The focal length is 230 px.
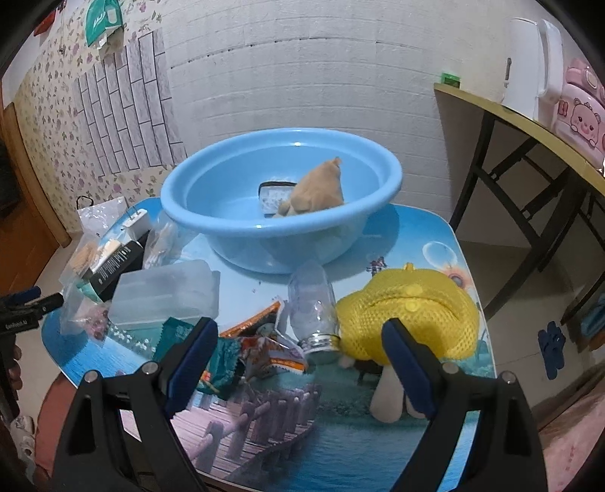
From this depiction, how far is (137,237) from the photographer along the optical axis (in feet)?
0.862

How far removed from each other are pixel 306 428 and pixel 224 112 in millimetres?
834

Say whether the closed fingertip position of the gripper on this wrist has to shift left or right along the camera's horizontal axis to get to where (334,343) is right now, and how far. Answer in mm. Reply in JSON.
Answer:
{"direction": "right", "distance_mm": 23}

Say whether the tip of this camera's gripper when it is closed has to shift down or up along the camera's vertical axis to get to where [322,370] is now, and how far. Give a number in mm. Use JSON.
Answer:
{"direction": "down", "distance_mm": 53}

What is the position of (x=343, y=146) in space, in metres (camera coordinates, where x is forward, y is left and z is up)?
(0.289, -0.060, 0.149)

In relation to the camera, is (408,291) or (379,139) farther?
(379,139)

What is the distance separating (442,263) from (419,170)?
0.632m

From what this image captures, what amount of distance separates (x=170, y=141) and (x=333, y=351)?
0.938m

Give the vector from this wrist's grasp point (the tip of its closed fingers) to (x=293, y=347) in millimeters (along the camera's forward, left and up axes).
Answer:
(23, 5, -28)

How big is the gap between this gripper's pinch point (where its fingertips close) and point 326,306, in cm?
4.9

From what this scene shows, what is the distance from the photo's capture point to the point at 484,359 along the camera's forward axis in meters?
0.147

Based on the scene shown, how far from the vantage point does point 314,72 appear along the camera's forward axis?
0.533 m

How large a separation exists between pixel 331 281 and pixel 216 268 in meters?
0.124

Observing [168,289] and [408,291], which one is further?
[168,289]

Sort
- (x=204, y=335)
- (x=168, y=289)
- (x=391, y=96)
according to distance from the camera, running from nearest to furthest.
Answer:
1. (x=204, y=335)
2. (x=168, y=289)
3. (x=391, y=96)

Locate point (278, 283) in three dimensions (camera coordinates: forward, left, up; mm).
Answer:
(228, 21, -28)

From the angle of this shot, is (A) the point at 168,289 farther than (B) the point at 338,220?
Yes

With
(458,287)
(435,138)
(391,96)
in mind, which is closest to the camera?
(458,287)

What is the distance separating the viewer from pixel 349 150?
28.4 centimetres

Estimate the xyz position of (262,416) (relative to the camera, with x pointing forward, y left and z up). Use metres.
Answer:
(0.138, 0.028, -0.117)

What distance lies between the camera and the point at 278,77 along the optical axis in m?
0.552

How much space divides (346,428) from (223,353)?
10.7 cm

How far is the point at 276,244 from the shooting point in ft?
0.584

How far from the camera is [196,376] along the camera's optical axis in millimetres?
78

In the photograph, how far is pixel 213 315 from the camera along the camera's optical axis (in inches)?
7.97

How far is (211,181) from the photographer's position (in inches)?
10.98

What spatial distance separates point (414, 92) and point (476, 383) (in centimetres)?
77.7
